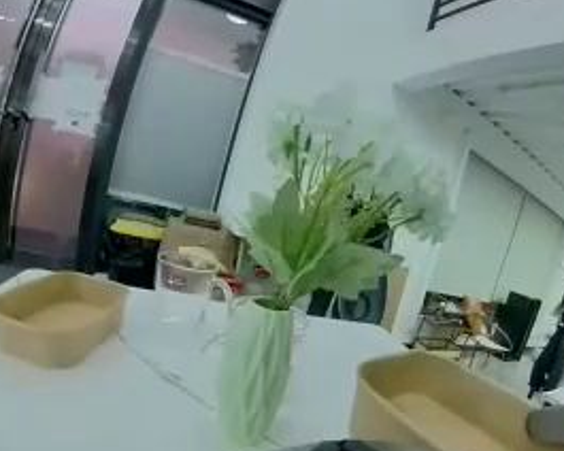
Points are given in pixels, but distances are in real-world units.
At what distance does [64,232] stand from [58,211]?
0.580ft

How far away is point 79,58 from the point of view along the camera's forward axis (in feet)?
7.68

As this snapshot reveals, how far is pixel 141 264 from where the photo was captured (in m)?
2.18

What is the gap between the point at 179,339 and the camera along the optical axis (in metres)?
0.40

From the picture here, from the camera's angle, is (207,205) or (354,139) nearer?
(354,139)

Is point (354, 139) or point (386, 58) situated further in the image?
point (386, 58)

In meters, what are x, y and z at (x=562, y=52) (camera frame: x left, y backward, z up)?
(-1.613, -1.439, 1.148)

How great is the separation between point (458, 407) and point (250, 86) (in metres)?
2.90

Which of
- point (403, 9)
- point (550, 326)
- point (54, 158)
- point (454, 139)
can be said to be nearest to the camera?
point (54, 158)

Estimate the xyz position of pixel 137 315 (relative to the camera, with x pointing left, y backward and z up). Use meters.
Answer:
(0.213, -0.443, -0.124)

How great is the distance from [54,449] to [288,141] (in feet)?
0.94

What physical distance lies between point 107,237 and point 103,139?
31.27 inches

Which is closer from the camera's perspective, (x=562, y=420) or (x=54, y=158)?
(x=562, y=420)

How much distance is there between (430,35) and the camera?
256.5 cm

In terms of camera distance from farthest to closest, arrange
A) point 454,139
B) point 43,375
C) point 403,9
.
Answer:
1. point 454,139
2. point 403,9
3. point 43,375

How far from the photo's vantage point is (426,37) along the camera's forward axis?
8.564 feet

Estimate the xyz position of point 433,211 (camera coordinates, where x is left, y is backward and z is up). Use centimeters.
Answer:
(-9.8, -19.7, 1.1)

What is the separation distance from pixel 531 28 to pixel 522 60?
223mm

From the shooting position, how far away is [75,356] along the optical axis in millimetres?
289

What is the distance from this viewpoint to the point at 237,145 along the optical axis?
2.68 meters

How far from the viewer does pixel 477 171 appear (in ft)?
11.57

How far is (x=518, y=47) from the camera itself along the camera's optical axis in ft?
5.50

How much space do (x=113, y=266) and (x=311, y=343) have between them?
2168 millimetres
